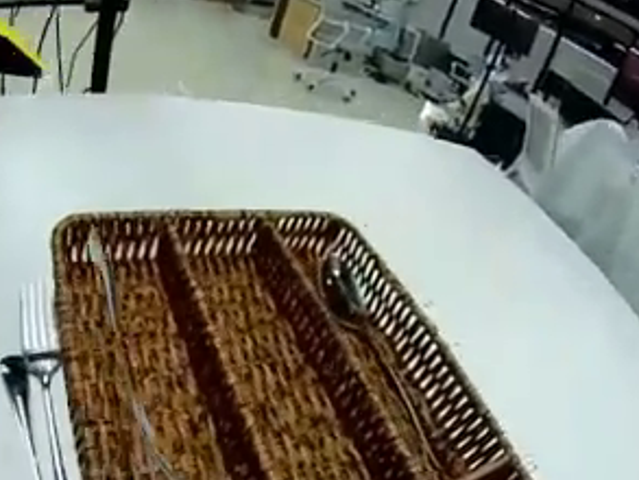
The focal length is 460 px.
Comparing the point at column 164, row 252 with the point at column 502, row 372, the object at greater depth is the point at column 502, row 372.
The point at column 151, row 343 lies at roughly 28.3 cm from the camera.
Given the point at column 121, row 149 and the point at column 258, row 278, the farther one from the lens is the point at column 121, row 149.
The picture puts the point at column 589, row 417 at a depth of 41.4 cm.
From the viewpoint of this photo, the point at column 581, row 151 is 90.7 cm away.
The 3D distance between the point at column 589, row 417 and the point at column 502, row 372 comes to 13.5 cm.
